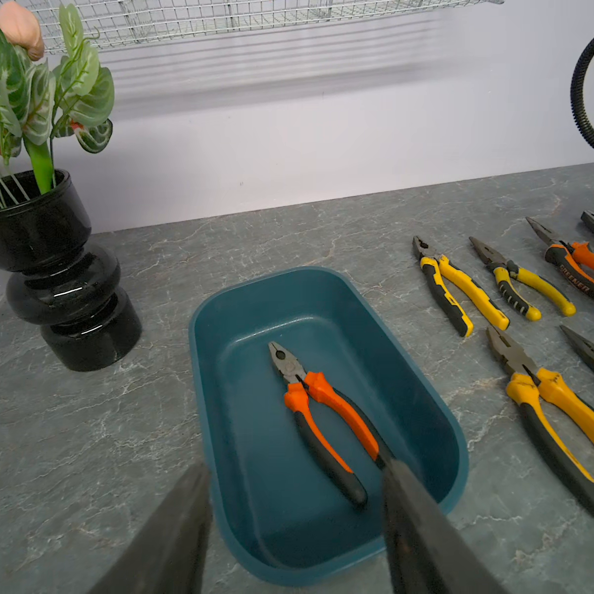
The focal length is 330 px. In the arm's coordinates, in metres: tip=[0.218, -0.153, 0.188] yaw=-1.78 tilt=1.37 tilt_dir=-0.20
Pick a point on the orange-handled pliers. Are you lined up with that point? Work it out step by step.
Orange-handled pliers: pixel (306, 384)
Going straight down, the gripper lands: below the image
Offset right in the image ~ 0.008 m
Offset up in the image ~ 0.151 m
Image right, in the arm's axes = (cos(yaw), sin(yaw)) = (cos(-1.78), sin(-1.78)) = (-0.208, -0.978)
Image up, in the arm's axes = (-sin(yaw), cos(yaw)) = (0.978, -0.208)
Move = offset right * image right + offset up * image up = 0.008 * (-0.208, -0.978) + 0.151 * (0.978, -0.208) = (0.146, -0.039) m
Goal = tip + move = (0.218, -0.153) + (0.146, -0.039) = (0.364, -0.192) m
Length of the move = sqrt(0.146**2 + (-0.039)**2) = 0.151 m
Lined up (within 0.02 m)? 0.151 >= 0.02, so no
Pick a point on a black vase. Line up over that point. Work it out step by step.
Black vase: pixel (32, 238)
Going straight down, the gripper lands: below the image
Offset right in the image ~ -0.222 m
Offset up in the image ~ 0.209 m
Image right, in the arm's axes = (cos(yaw), sin(yaw)) = (cos(-1.78), sin(-1.78)) = (-0.208, -0.978)
Image up, in the arm's axes = (-sin(yaw), cos(yaw)) = (0.978, -0.208)
Move = offset right * image right + offset up * image up = -0.222 * (-0.208, -0.978) + 0.209 * (0.978, -0.208) = (0.251, 0.174) m
Goal = tip + move = (0.218, -0.153) + (0.251, 0.174) = (0.469, 0.021) m
Length of the move = sqrt(0.251**2 + 0.174**2) = 0.305 m
Lined up before moving (within 0.02 m)? 0.305 >= 0.02, so no
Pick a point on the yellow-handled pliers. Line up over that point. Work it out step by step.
Yellow-handled pliers: pixel (438, 269)
Going straight down, the gripper lands: below the image
Offset right in the image ~ 0.184 m
Offset up in the image ~ 0.309 m
Image right, in the arm's axes = (cos(yaw), sin(yaw)) = (cos(-1.78), sin(-1.78)) = (-0.208, -0.978)
Image up, in the arm's axes = (-sin(yaw), cos(yaw)) = (0.978, -0.208)
Move = offset right * image right + offset up * image up = 0.184 * (-0.208, -0.978) + 0.309 * (0.978, -0.208) = (0.264, -0.244) m
Goal = tip + move = (0.218, -0.153) + (0.264, -0.244) = (0.482, -0.397) m
Length of the move = sqrt(0.264**2 + (-0.244)**2) = 0.359 m
Lined up before moving (within 0.02 m)? 0.359 >= 0.02, so no
